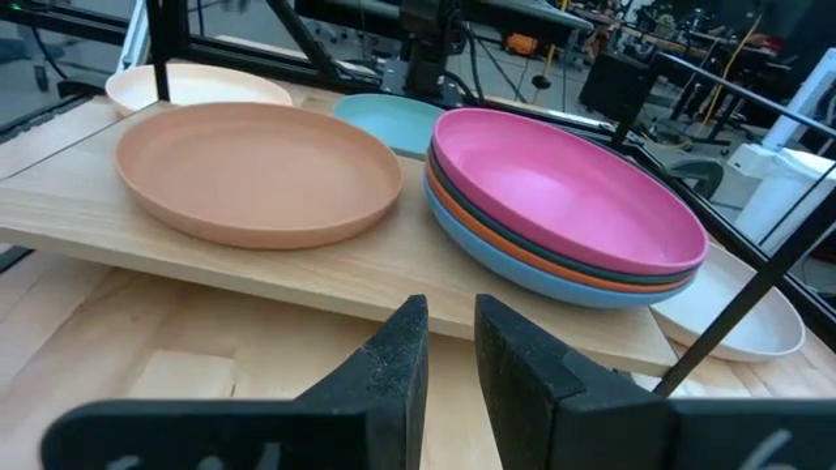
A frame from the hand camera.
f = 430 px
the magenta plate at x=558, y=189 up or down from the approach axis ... Down.
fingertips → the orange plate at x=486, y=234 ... 126 millimeters.
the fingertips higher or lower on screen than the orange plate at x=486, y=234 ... Lower.
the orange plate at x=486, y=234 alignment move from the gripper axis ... Right: 28 millimeters, down: 25 millimeters.
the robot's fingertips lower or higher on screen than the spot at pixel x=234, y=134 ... Lower.
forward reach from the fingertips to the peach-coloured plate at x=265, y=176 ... 201 millimeters.
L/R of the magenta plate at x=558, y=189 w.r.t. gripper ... Right.
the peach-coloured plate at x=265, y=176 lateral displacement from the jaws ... Left: 118 millimeters.
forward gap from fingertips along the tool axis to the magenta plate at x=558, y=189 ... 231 millimeters.
